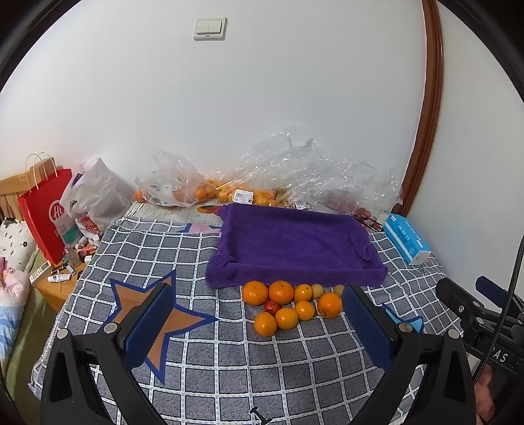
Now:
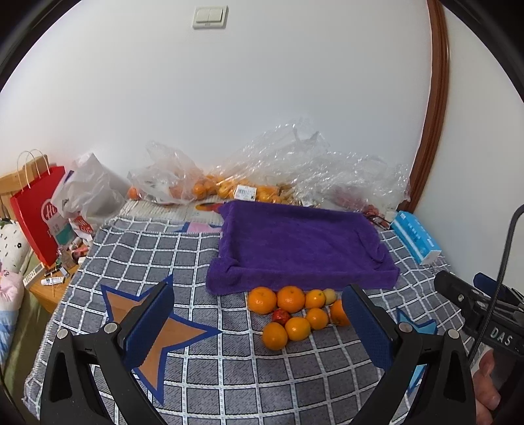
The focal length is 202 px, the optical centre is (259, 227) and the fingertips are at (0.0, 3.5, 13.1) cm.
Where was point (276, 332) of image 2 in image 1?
[267, 320]
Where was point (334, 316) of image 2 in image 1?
[320, 309]
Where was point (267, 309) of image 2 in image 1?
[259, 301]
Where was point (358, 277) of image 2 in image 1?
[346, 274]
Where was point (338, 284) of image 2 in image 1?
[326, 280]
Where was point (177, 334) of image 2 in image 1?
[179, 321]
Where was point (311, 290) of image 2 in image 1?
[299, 284]
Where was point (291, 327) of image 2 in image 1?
[280, 316]
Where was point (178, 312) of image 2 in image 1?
[180, 302]
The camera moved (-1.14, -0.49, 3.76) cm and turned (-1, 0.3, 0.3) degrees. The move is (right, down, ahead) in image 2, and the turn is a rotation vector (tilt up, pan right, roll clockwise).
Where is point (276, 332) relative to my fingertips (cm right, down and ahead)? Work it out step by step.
Match in image 1: (267, 320)
Lens distortion: too large to triangulate
Depth ≈ 22.3 cm
Right of the camera ≈ 2.2 cm
Down from the camera ≈ 12.9 cm
From the fingertips = (right, down, depth) - fingertips = (2.2, 12.9, 22.3) - (0.0, 3.5, 13.1) = (2.2, 9.4, 9.2) cm
If I closed now, would that point be between the fingertips? no
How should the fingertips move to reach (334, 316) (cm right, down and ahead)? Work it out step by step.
Match in image 1: (320, 309)
Lens distortion: too large to triangulate
Depth ≈ 25.6 cm
Right of the camera ≈ 10.9 cm
Down from the camera ≈ 13.0 cm
From the fingertips = (right, down, depth) - fingertips = (10.9, 13.0, 25.6) - (0.0, 3.5, 13.1) = (10.9, 9.5, 12.5) cm
If I closed now, would that point be between the fingertips? no
